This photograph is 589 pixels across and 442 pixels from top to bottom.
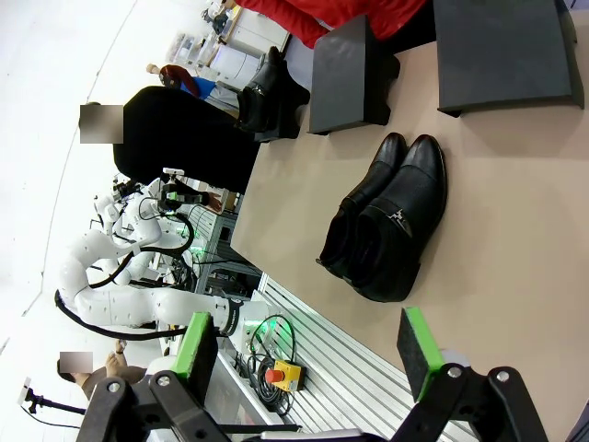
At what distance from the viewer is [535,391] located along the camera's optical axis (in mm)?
275

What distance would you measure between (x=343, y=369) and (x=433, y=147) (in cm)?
54.7

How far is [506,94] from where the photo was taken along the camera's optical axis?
0.340m

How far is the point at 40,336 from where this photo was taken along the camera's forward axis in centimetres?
304.8

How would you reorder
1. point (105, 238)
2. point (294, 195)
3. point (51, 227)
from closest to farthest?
1. point (294, 195)
2. point (105, 238)
3. point (51, 227)

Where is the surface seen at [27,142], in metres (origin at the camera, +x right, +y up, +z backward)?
(-3.805, 1.208, -3.525)

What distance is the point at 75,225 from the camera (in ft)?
13.354

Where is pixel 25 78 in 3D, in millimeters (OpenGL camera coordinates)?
(-3837, 2113, -3257)

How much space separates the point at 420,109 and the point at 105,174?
4666 millimetres

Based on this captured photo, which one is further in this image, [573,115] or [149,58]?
[149,58]

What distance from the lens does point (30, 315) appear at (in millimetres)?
3334

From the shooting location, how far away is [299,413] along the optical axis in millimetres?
831

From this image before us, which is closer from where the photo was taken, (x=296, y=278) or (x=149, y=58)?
(x=296, y=278)

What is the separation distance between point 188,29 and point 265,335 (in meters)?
4.581

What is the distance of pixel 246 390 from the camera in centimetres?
102.0

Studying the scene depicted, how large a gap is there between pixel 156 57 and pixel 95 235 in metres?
4.090

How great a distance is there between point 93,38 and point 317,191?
15.522ft

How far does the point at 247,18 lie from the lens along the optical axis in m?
3.403

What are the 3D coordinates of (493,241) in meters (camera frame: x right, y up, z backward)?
(0.261, -0.019, -0.385)

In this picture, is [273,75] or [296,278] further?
[273,75]

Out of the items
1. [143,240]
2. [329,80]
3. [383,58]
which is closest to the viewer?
[383,58]

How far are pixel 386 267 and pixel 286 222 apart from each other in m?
0.481

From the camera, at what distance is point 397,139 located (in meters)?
0.550
